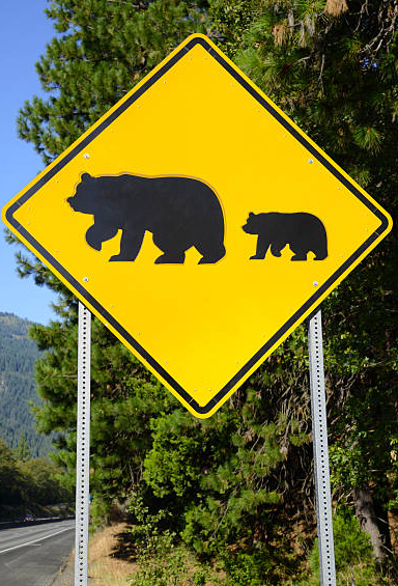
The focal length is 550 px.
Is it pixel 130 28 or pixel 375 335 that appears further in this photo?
pixel 130 28

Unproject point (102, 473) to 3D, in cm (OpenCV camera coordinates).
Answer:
(-193, 359, 1108)

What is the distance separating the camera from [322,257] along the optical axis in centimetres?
224

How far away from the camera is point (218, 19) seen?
1010 centimetres

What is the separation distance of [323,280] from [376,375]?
23.0ft

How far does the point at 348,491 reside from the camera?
8.89 m

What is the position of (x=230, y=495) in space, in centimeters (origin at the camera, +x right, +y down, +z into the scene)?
(57, 363, 1001)

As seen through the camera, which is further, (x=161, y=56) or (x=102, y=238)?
(x=161, y=56)

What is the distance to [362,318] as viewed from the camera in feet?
22.1

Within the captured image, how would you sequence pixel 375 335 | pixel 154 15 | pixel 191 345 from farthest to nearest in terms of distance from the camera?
pixel 154 15 > pixel 375 335 > pixel 191 345

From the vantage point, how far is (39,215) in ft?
7.24

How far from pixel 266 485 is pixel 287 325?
9.73 metres

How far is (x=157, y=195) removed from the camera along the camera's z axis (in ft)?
7.40

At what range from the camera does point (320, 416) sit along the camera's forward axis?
2149 millimetres

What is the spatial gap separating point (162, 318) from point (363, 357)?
17.8ft

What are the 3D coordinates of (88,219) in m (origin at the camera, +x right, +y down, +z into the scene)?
(-0.44, -0.30, 2.21)

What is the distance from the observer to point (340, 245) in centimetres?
226

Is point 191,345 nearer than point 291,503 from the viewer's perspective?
Yes

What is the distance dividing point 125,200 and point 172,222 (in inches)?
8.2

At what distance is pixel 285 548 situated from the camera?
1111 centimetres

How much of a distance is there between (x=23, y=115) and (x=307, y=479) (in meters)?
9.70

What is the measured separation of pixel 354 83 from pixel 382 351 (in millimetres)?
3412

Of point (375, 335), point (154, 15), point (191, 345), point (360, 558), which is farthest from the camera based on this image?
point (154, 15)
